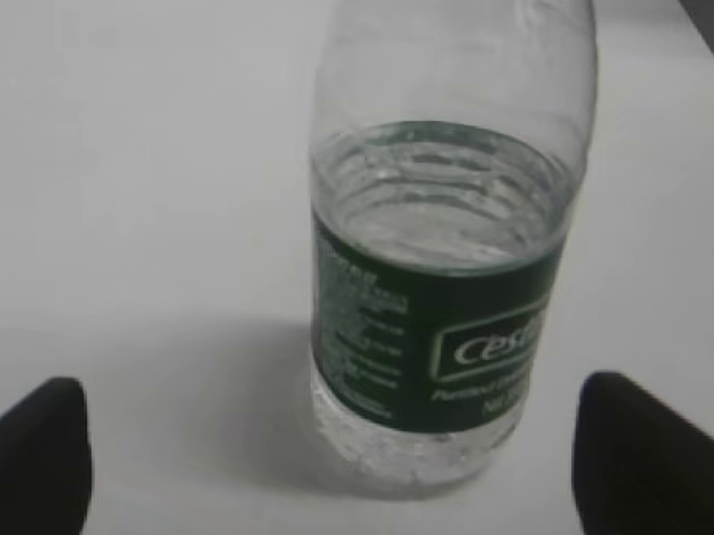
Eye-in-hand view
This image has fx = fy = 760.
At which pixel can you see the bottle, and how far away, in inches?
column 447, row 193, 5.8 inches
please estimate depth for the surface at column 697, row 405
8.6 inches
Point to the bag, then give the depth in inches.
I don't see the bag anywhere in the frame.
